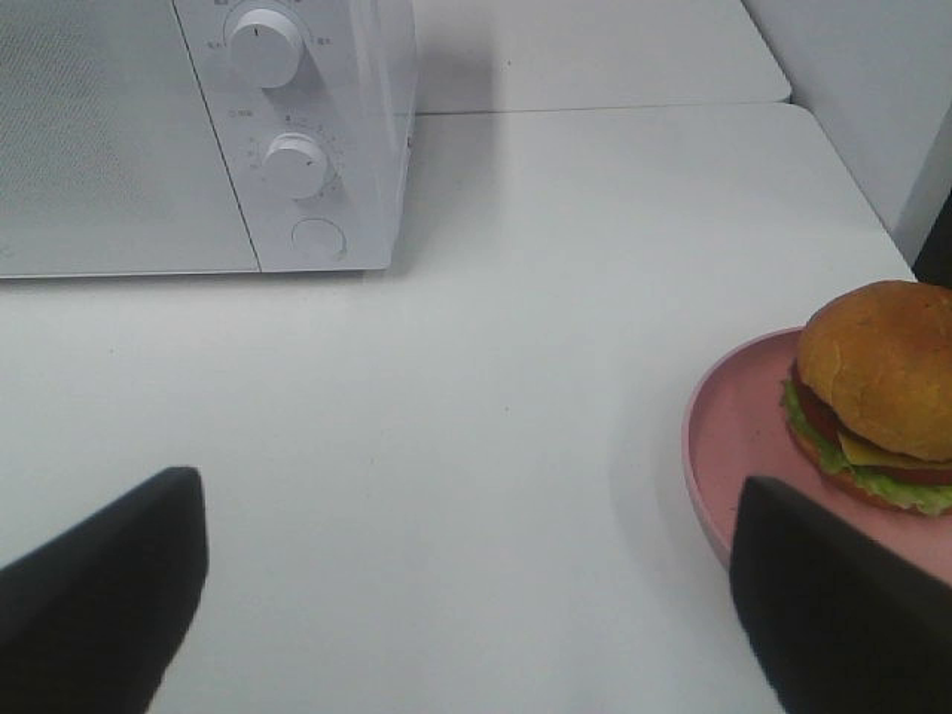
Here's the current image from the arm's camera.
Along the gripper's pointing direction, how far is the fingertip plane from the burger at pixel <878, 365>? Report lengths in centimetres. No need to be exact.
22
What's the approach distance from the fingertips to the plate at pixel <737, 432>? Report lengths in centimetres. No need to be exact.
27
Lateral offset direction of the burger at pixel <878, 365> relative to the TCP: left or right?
right
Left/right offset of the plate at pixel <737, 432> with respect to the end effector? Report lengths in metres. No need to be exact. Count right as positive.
0.15
